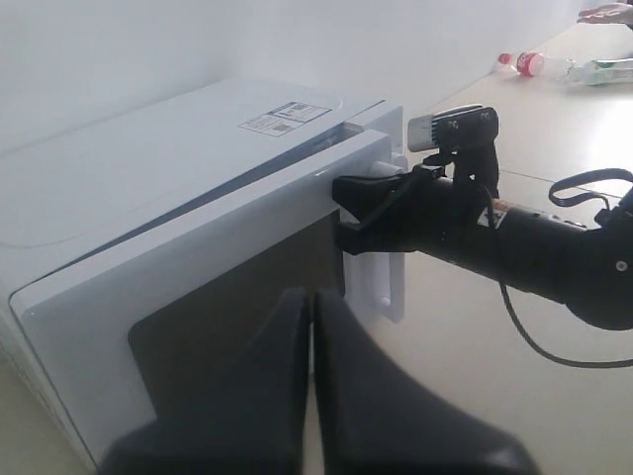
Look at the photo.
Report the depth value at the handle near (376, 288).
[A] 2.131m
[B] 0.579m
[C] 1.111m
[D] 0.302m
B
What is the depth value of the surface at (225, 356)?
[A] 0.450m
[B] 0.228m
A
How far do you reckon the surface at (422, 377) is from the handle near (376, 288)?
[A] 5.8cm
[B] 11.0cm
B
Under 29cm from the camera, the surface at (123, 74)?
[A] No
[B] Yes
A
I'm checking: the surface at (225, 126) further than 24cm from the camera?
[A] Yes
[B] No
A
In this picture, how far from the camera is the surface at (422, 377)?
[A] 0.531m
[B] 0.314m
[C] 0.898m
A
